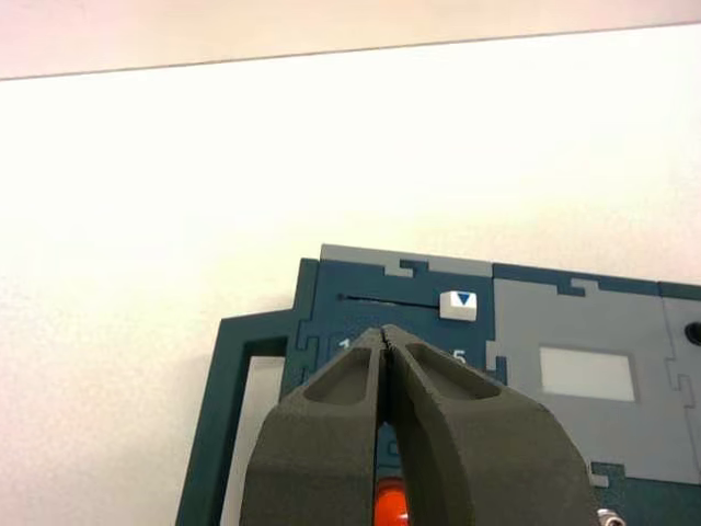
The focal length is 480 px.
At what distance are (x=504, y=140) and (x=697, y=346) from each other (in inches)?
9.33

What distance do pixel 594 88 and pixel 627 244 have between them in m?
0.175

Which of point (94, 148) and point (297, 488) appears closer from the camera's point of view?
point (297, 488)

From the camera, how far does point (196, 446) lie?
8.75 inches

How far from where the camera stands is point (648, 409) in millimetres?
242

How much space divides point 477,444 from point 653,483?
213 millimetres

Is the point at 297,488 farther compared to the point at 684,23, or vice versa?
the point at 684,23

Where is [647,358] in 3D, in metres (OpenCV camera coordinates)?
(0.161, 0.052, 0.254)

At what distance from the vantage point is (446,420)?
0.080 metres

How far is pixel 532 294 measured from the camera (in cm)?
26.7

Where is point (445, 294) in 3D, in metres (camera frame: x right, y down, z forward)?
(0.051, 0.017, 0.254)

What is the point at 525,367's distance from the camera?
9.77 inches

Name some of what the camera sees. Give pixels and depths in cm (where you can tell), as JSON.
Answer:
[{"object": "red button", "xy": [389, 506]}, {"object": "white slider cap", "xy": [458, 305], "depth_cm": 24.5}]

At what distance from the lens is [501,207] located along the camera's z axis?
0.397m

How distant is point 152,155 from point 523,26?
38.0 centimetres

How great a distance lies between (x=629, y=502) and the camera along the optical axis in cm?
22.2

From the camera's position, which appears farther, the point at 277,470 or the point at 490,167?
the point at 490,167

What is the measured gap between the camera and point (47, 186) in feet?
1.258
